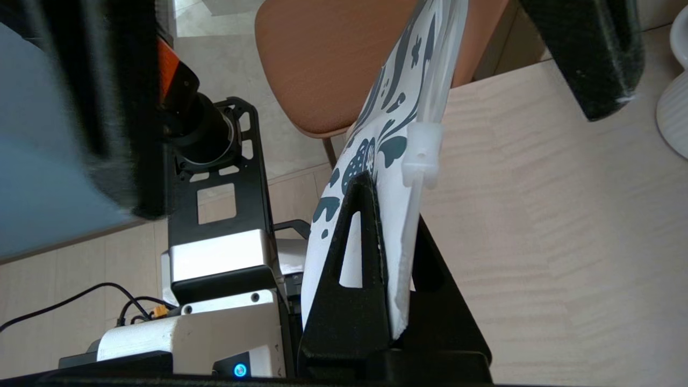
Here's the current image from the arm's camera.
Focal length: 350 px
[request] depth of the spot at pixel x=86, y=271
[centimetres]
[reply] 133.4
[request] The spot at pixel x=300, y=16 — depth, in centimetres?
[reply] 80.7
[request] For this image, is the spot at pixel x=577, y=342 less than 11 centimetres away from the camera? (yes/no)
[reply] No
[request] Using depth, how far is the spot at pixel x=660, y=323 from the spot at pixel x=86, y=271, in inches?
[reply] 65.6
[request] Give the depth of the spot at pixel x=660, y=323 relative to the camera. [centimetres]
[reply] 24.0
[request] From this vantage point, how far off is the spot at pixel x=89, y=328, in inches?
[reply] 49.9
